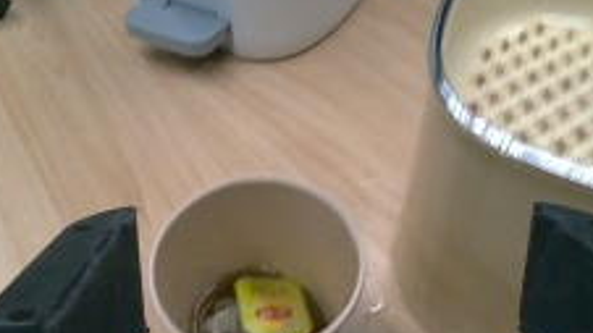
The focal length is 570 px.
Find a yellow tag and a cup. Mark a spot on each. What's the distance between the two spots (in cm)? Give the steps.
Yellow tag: at (276, 321), depth ≈ 22.8 cm
Cup: at (261, 218), depth ≈ 22.5 cm
Gap across the image ≈ 4.1 cm
Depth gap = 22.8 − 22.5 = 0.3 cm
Straight-line distance = √(gap across the image² + depth gap²) = √(4.1² + 0.3²) = 4.1 cm
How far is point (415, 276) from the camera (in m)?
0.25
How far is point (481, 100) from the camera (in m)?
0.21
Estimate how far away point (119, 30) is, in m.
0.42
